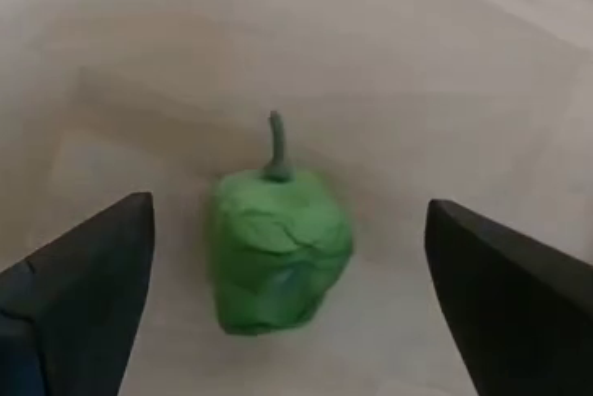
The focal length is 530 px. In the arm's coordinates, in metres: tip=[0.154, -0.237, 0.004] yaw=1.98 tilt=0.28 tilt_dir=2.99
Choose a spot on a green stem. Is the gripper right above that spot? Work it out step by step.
Green stem: pixel (274, 171)
Spot straight below the gripper: (298, 215)
Offset right in the picture ≈ -0.004 m
Offset up in the picture ≈ 0.008 m
Picture right, in the arm's axes = (cos(yaw), sin(yaw)) = (cos(1.98), sin(1.98)) = (-0.398, 0.917)
Picture up, in the arm's axes = (-sin(yaw), cos(yaw)) = (-0.917, -0.398)
Move = offset right × picture right + offset up × picture up = -0.004 × (-0.398, 0.917) + 0.008 × (-0.917, -0.398) = (-0.006, -0.007) m
New position = tip + move = (0.154, -0.237) + (-0.006, -0.007) = (0.148, -0.244) m
Length of the move = √((-0.006)² + (-0.007)²) = 0.009 m
Lined up (within 0.02 m)? 0.009 < 0.02, so yes
